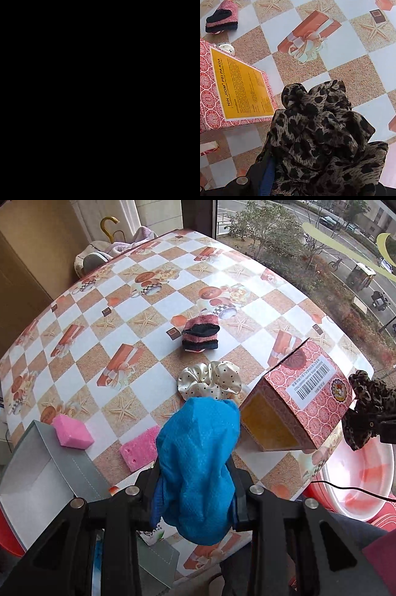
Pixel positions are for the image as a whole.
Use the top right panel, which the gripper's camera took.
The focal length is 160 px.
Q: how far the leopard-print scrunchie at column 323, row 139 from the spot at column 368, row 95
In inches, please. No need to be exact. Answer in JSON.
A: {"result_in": 6}
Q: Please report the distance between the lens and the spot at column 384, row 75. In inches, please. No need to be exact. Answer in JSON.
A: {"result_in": 8}
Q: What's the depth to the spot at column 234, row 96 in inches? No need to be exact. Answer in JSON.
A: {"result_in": 5}
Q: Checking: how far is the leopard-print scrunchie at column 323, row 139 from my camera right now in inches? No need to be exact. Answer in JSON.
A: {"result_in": 3}
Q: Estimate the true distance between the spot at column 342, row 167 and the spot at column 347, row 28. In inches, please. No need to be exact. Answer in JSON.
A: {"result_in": 8}
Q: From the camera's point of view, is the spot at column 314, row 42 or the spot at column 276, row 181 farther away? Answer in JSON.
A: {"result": "spot at column 314, row 42"}
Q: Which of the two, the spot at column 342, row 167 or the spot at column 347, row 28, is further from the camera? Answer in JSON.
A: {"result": "spot at column 347, row 28"}
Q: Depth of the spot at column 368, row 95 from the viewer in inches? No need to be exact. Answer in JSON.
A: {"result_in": 8}
